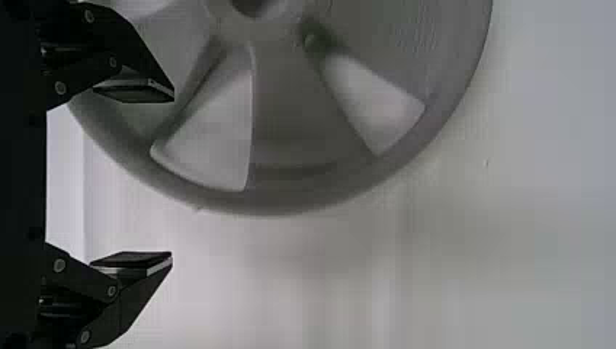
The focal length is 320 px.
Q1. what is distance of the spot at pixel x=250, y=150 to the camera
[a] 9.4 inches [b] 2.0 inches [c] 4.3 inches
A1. a

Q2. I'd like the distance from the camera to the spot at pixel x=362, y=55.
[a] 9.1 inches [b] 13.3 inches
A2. a

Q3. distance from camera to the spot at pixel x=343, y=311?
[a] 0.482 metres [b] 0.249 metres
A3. b

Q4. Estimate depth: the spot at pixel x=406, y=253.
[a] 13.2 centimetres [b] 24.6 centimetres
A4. b

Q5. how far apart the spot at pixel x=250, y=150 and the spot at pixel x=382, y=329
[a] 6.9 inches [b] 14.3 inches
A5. a

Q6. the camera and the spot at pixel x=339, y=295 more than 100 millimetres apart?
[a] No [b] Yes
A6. b

